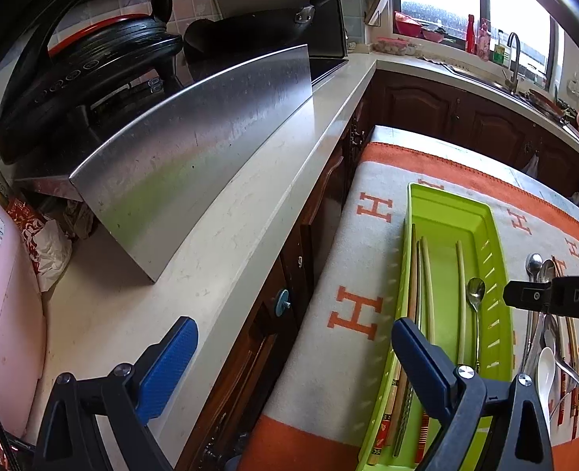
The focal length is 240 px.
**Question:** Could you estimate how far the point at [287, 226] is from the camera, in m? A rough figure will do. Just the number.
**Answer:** 0.20

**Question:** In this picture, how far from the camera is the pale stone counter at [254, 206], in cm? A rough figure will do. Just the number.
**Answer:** 18

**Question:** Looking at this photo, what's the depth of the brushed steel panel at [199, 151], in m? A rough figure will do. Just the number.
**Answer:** 0.16

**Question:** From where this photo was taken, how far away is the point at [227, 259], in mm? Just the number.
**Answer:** 146

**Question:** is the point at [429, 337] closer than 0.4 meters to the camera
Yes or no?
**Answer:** yes

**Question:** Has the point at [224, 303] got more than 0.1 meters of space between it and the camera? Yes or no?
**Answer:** yes

